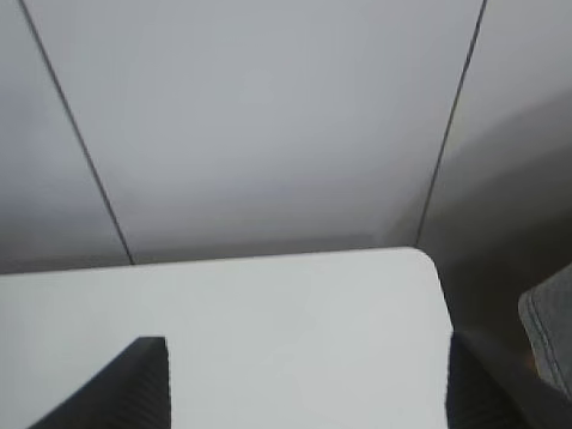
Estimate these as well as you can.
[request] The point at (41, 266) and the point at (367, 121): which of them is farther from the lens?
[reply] The point at (41, 266)
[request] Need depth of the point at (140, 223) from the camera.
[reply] Around 77.8 centimeters
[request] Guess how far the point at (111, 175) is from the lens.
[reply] Around 70.6 centimeters
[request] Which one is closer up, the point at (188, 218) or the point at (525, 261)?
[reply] The point at (188, 218)
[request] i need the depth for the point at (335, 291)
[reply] Around 75.5 centimeters
